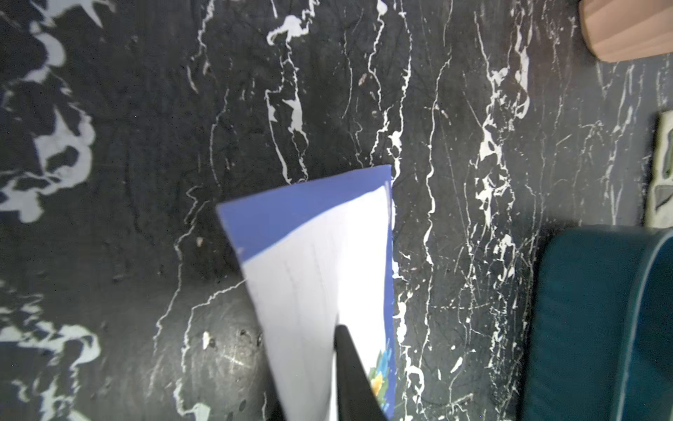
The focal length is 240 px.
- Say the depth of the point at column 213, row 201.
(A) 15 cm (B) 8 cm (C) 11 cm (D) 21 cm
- (C)
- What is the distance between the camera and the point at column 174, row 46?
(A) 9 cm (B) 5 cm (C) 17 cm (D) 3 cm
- (A)
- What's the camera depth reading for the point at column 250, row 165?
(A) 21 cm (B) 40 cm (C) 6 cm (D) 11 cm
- (D)
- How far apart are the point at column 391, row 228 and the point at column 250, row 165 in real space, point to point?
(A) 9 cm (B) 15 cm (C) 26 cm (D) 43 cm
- (A)
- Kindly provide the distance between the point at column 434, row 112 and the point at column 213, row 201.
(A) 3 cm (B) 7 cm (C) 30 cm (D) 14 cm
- (D)
